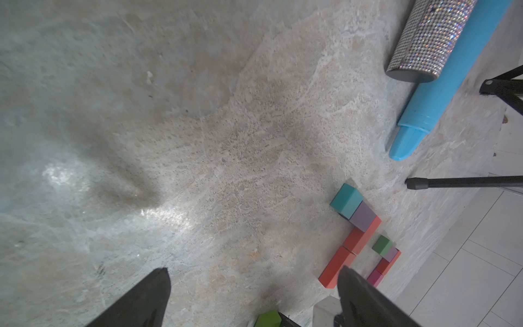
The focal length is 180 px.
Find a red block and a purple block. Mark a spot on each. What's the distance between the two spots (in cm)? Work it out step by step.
Red block: pixel (344, 257), depth ≈ 25.9 cm
Purple block: pixel (364, 216), depth ≈ 23.2 cm
Gap in the image plane ≈ 6.2 cm
Depth gap = 25.9 - 23.2 = 2.7 cm
Distance = √(gap in the image plane² + depth gap²) = √(6.2² + 2.7²) = 6.8 cm
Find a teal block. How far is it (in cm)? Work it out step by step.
Location: (347, 200)
Edge pixels: (338, 212), (355, 188)
Size in pixels = √((355 - 338)² + (212 - 188)²) = 29 px
True size ≈ 3.0 cm
Depth = focal length · true size / size in pixels = 180 · 3.0 / 29 = 18.6 cm
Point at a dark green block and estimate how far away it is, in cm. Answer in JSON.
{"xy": [384, 244], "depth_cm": 32.2}
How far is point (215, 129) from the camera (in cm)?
11.6
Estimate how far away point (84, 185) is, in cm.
9.4
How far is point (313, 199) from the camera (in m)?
0.192
